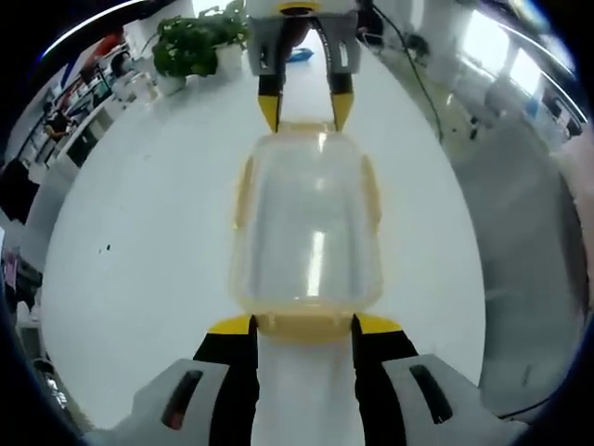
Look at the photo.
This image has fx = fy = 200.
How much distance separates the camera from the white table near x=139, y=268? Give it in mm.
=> Approx. 200 millimetres.
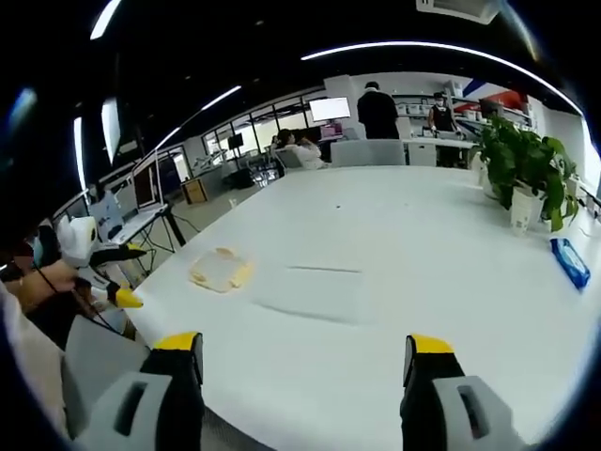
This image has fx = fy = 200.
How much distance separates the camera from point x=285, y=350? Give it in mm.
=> Approx. 241 millimetres.
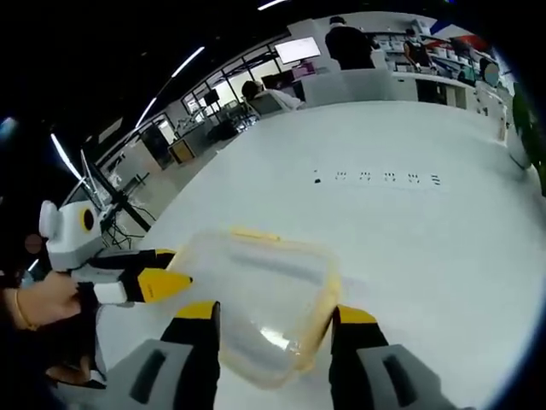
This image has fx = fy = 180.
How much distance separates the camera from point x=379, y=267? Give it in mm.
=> Approx. 165 millimetres.
